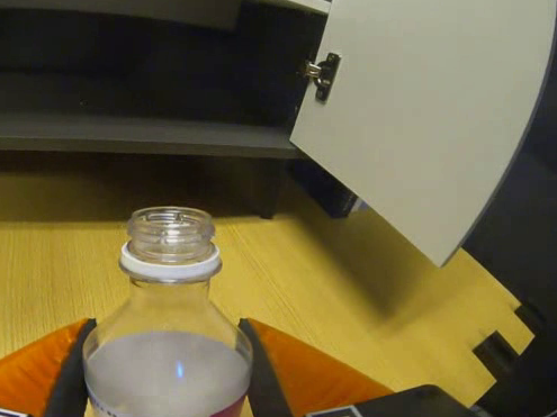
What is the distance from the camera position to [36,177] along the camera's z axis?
1.209ft

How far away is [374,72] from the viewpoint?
301 millimetres

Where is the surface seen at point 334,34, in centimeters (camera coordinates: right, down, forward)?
(7.1, -19.8, 33.2)

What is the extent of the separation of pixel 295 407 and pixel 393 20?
1.069 ft

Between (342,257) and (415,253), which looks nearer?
(342,257)

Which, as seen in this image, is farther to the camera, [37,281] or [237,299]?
[237,299]

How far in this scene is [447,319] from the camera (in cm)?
39.9

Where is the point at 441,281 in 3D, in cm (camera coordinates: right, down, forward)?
(23.7, 11.7, 46.3)

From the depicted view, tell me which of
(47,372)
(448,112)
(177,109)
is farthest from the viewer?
(177,109)

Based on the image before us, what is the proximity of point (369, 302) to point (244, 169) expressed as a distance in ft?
0.840

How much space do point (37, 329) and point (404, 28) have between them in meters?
0.417

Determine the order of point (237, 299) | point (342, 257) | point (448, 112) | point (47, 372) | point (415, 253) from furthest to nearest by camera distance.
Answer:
point (415, 253) → point (342, 257) → point (237, 299) → point (448, 112) → point (47, 372)

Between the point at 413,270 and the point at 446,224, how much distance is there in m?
0.230

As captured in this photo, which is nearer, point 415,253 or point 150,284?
point 150,284

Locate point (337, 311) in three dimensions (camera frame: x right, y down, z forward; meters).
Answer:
(0.066, 0.120, 0.359)

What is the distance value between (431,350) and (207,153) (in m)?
0.344

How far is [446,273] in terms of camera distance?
48.2 centimetres

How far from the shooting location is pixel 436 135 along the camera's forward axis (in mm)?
260

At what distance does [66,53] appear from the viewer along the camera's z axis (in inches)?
16.18

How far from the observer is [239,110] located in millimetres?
433

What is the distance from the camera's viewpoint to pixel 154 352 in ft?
0.319

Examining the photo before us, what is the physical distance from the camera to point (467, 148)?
0.239m

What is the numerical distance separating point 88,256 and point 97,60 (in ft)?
1.146
